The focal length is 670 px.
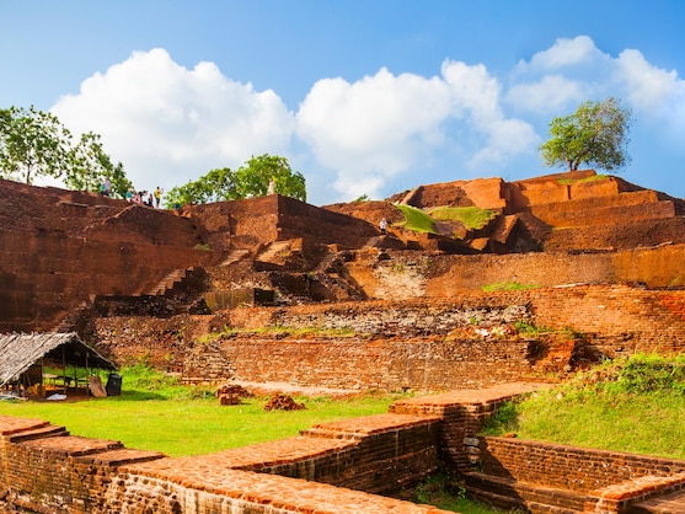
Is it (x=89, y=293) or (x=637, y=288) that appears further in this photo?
(x=89, y=293)

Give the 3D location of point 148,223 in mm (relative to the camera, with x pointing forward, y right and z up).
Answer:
(24468, -7029, 1223)

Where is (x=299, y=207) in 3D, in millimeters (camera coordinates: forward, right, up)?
(25239, -1611, 1866)

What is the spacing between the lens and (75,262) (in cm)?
2058

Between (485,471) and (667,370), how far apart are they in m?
2.66

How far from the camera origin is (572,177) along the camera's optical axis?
31.2 metres

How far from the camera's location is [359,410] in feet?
34.6

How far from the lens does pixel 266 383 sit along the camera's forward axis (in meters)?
14.0

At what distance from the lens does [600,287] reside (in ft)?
37.6

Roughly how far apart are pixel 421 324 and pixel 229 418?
4616 millimetres

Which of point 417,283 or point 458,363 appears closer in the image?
point 458,363

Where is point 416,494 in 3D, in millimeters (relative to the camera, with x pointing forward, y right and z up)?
(7177, 790, -2546)

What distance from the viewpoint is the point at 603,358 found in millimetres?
10664

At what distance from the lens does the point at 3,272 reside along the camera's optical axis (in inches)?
740

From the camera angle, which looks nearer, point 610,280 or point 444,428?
point 444,428

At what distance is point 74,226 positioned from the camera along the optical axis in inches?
926

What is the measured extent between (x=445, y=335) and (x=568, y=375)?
2.80 meters

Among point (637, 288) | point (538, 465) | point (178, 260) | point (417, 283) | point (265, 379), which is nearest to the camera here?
point (538, 465)

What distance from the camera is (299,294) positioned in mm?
19027

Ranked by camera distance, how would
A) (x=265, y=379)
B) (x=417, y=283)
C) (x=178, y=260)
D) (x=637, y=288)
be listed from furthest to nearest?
1. (x=178, y=260)
2. (x=417, y=283)
3. (x=265, y=379)
4. (x=637, y=288)

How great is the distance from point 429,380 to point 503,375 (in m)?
1.38

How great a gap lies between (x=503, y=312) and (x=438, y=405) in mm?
4867

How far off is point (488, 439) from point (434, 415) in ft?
2.25
